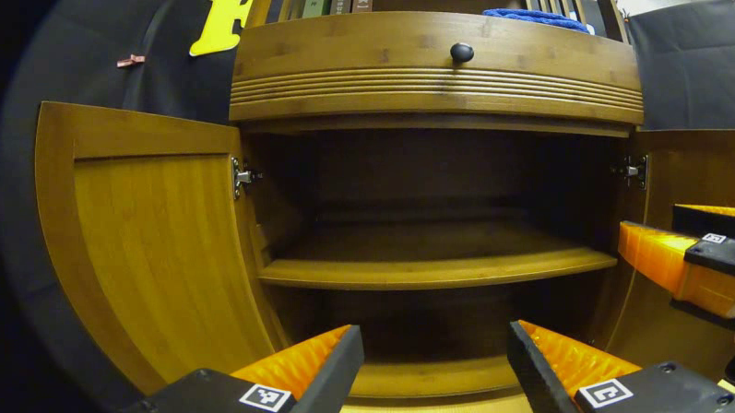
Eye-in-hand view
- true distance the double-door wooden shoe cabinet at <432, 92> to the black drawer knob at <461, 52>: 0.061 meters
- distance camera to the double-door wooden shoe cabinet at <432, 92>: 0.291 meters
- distance camera to the black drawer knob at <461, 52>: 0.261 meters
- the point at <527, 127> to the blue cloth at <539, 18> straight line: 0.242 meters
